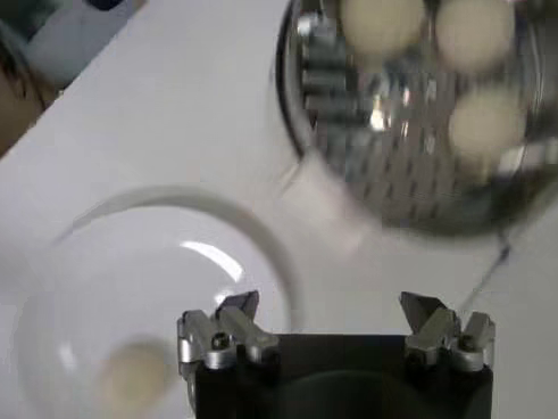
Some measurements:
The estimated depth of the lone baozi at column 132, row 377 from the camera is 479 millimeters.
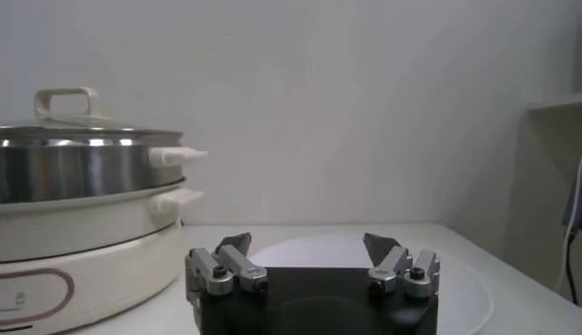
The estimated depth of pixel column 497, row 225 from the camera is 732 millimeters.
